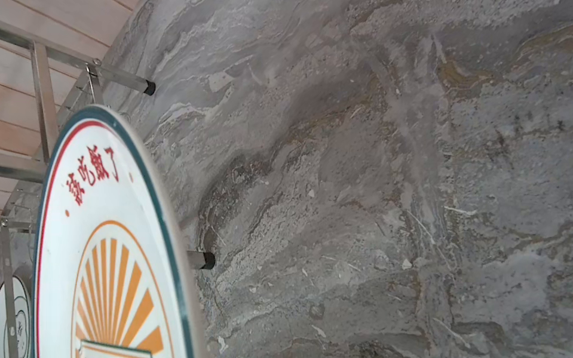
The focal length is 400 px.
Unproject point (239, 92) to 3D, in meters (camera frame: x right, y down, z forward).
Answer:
(-0.050, -0.079, 0.397)

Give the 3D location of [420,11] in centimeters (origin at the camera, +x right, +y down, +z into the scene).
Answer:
(8.8, -10.8, 30.7)

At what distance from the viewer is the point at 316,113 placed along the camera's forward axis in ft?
1.125

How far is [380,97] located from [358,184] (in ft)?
0.201

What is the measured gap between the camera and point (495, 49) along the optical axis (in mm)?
277

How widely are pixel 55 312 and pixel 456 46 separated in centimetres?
28.3

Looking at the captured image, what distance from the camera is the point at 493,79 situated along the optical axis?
0.902ft

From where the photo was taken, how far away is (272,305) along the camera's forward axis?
1.107 ft

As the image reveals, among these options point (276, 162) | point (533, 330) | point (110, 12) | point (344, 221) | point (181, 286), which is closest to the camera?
point (181, 286)

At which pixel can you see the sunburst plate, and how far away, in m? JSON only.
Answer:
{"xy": [118, 314], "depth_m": 0.138}

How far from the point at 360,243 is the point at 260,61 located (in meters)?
0.187

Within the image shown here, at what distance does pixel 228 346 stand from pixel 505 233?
230 mm

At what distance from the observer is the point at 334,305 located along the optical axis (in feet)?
1.006

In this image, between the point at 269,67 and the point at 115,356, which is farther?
the point at 269,67

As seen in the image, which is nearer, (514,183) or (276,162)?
(514,183)

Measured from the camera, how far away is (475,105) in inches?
10.95

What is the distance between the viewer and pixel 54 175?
17.3 centimetres

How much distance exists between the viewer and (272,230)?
0.349 meters
